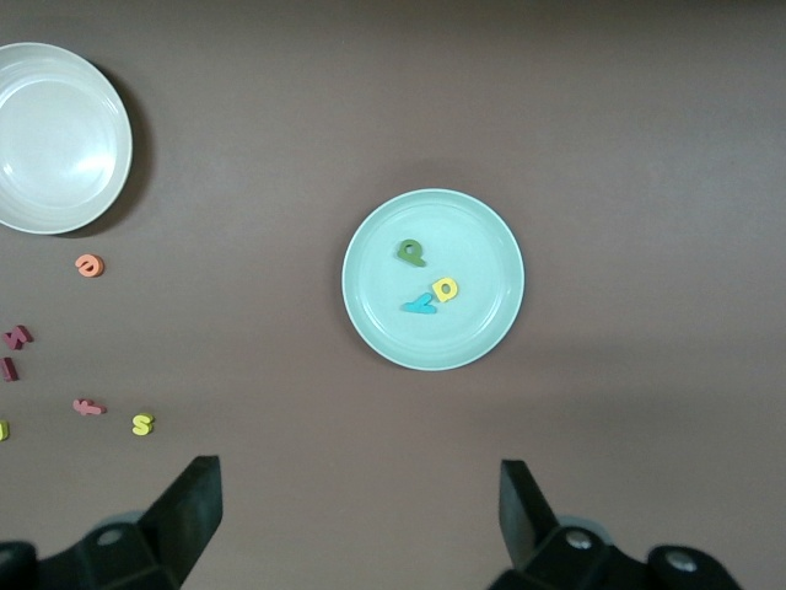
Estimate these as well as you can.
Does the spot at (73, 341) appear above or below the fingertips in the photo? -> above
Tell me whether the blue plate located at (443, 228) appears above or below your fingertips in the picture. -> above
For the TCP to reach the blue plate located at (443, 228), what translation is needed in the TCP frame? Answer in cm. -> right by 6.8 centimetres; up by 9.3 centimetres; forward by 38.0 centimetres
